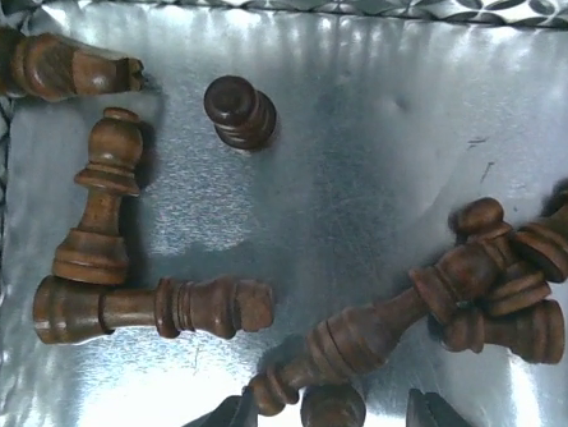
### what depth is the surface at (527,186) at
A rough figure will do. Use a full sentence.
The photo places the surface at (527,186) at a depth of 125 millimeters.

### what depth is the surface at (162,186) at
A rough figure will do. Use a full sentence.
The photo places the surface at (162,186) at a depth of 134 millimeters.

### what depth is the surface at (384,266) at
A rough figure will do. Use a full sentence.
The photo places the surface at (384,266) at a depth of 128 millimeters.

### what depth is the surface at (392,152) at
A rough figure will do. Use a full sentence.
The photo places the surface at (392,152) at a depth of 129 millimeters.

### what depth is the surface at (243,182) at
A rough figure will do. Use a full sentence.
The photo places the surface at (243,182) at a depth of 132 millimeters.

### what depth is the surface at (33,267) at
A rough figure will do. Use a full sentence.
The photo places the surface at (33,267) at a depth of 136 millimeters.

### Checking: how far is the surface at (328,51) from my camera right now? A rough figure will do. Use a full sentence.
The camera is separated from the surface at (328,51) by 131 millimeters.

